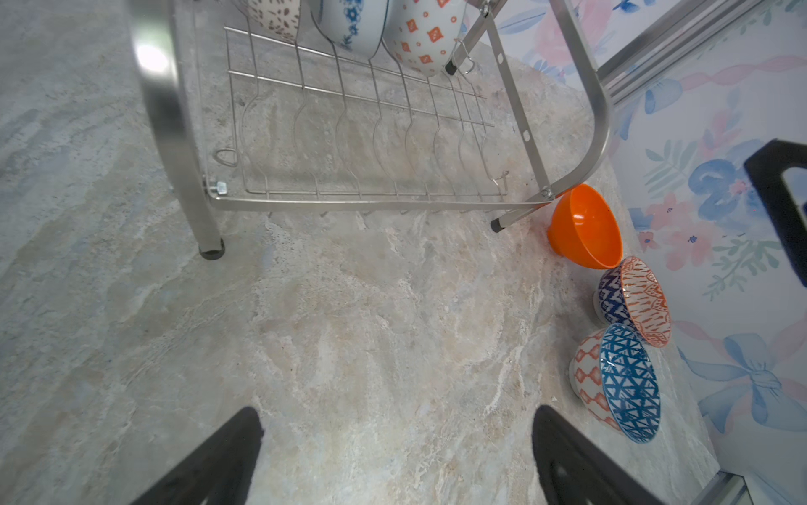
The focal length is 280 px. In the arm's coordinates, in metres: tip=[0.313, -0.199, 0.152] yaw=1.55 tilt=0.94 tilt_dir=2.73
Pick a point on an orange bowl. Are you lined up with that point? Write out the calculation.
Orange bowl: at (592, 216)
Going straight down, the gripper lands at: (310, 394)
Error right in the image ≈ 0.371 m
Error up in the image ≈ 0.214 m
Image right, in the arm's axes = (cos(yaw), sin(yaw)) = (cos(1.55), sin(1.55)) = (0.021, 1.000)
Image up, in the arm's axes = (-sin(yaw), cos(yaw)) = (-1.000, 0.021)
Move = error right · image right + error up · image up = 0.371 · (0.021, 1.000) + 0.214 · (-1.000, 0.021) = (-0.206, 0.375) m
New position = tip + move = (0.313, -0.199) + (-0.206, 0.375) = (0.107, 0.176) m
Length of the move = √((-0.206)² + 0.375²) = 0.428 m
Lined up (within 0.02 m)? 0.428 ≥ 0.02, so no
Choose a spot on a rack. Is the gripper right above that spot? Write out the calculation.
Rack: at (354, 165)
Going straight down, the gripper lands at: (310, 394)
Error right in the image ≈ 0.020 m
Error up in the image ≈ 0.197 m
Image right, in the arm's axes = (cos(yaw), sin(yaw)) = (cos(1.55), sin(1.55)) = (0.021, 1.000)
Image up, in the arm's axes = (-sin(yaw), cos(yaw)) = (-1.000, 0.021)
Move = error right · image right + error up · image up = 0.020 · (0.021, 1.000) + 0.197 · (-1.000, 0.021) = (-0.197, 0.024) m
New position = tip + move = (0.313, -0.199) + (-0.197, 0.024) = (0.116, -0.175) m
Length of the move = √((-0.197)² + 0.024²) = 0.198 m
Lined up (within 0.02 m)? 0.198 ≥ 0.02, so no
